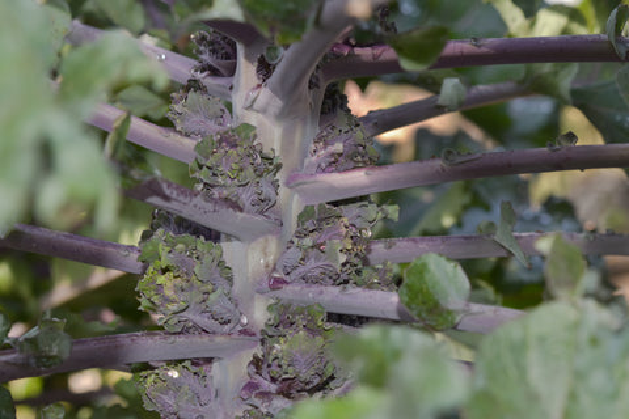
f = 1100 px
What's the camera depth reading for the sunlit leaf seen at (435, 291) in centimetres? Answer in JSON.
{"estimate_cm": 40.2}
depth from camera for the plant stem seen at (387, 305)
I need it in centimetres. Answer in JSON.
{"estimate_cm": 43.4}
From the image, estimate how long the frilly kale sprout seen at (336, 246) really is. I need it in centimetres. Answer in JSON.
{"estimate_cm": 5.4}
Let's figure out how wide the plant stem seen at (387, 305) is. I need it in centimetres. Answer in JSON.
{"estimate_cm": 1.1}
What's the distance to the frilly kale sprout seen at (336, 246) from the camera position in centimetres? Answer in JSON.
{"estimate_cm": 45.5}
Quick one: is the sunlit leaf seen at (435, 291) under 1 cm wide? Answer in JSON.
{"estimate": false}
